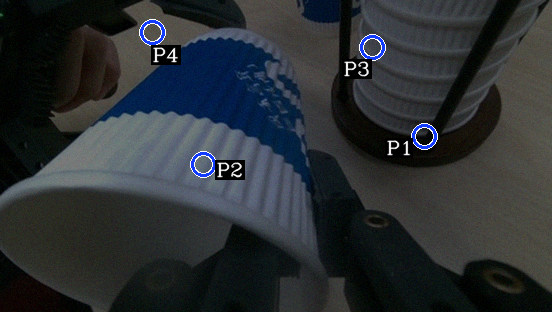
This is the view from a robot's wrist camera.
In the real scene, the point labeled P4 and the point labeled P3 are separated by 10.0 inches, point to point.
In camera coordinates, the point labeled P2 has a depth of 2.5 inches.
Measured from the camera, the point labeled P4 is 12.4 inches away.
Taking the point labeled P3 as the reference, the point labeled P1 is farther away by 0.9 inches.
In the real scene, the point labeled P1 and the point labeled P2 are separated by 6.2 inches, point to point.
